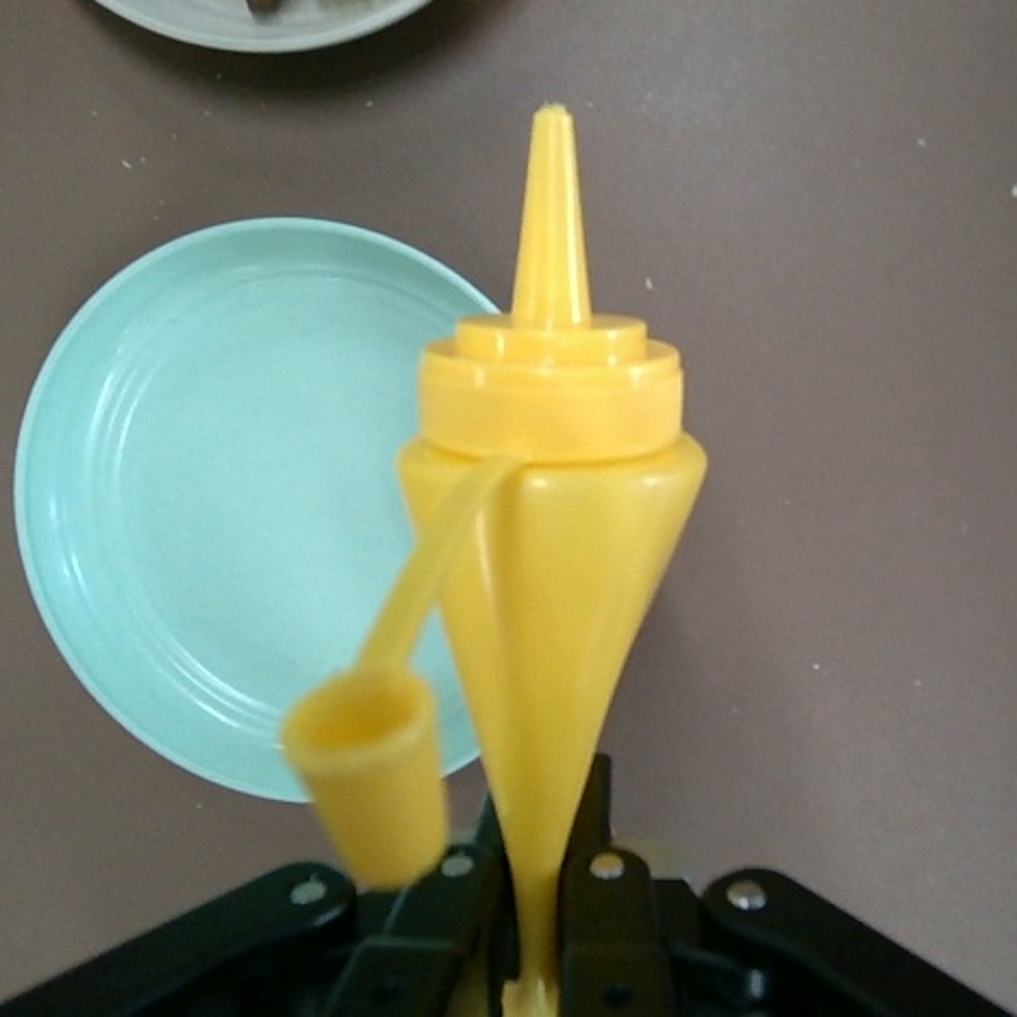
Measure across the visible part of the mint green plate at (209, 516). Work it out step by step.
Physical size ≈ 18.7 cm
Edges: (115, 715), (327, 222)
Apparent size = sqrt((327 - 115)^2 + (715 - 222)^2) = 537 px
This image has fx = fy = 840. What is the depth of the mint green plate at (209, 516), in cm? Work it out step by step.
Depth = focal length * physical size / apparent size = 840 * 18.7 / 537 = 29.3 cm
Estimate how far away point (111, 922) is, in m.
0.337
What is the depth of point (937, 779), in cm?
30.8
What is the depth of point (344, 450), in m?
0.297
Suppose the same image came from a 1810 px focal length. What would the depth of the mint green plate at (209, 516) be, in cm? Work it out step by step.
Depth = focal length * physical size / apparent size = 1810 * 18.7 / 537 = 63.0 cm
